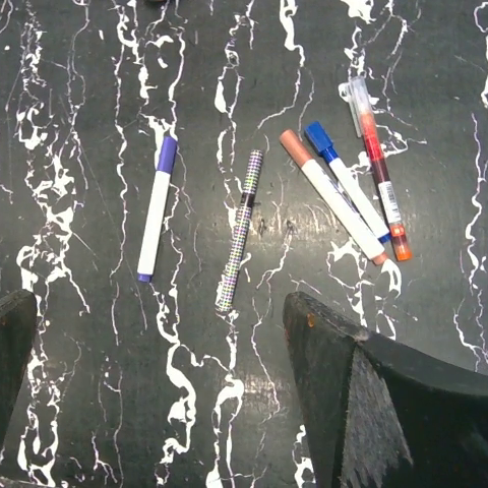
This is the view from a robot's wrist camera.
Please report the left/right offset of the blue-capped marker at pixel (315, 134) from the gripper.
A: 113 millimetres left
B: 113 millimetres right

B

how far is the slim houndstooth-patterned pen at pixel (250, 185) in front of gripper along the direction its pointing
A: 178 millimetres
B: 647 millimetres
C: 340 millimetres
D: 94 millimetres

A

Robot, how far are your fingertips from the purple cap at pixel (169, 142)?
A: 1044 millimetres
B: 505 millimetres
C: 244 millimetres

C

What's the approach distance from the fingertips to the blue-capped marker at pixel (315, 134)?
A: 55 millimetres
B: 196 millimetres
C: 103 millimetres
D: 372 millimetres

B

